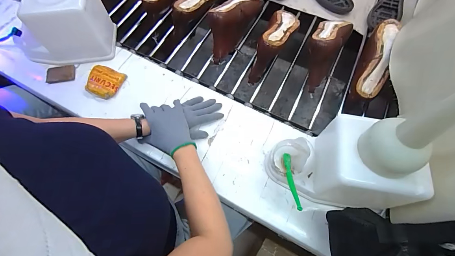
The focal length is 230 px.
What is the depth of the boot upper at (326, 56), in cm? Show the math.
Edges: (348, 21), (308, 91)
Real size ≈ 23.4 cm
Size in pixels = √((348 − 308)² + (91 − 21)²) = 81 px
Distance from the camera = focal length × real size ÷ size in pixels = 230 × 23.4 ÷ 81 = 66.4 cm
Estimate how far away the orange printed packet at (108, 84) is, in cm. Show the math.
Edges: (88, 74), (120, 88)
Real size ≈ 9.3 cm
Size in pixels = √((120 − 88)² + (88 − 74)²) = 35 px
Distance from the camera = focal length × real size ÷ size in pixels = 230 × 9.3 ÷ 35 = 61.1 cm
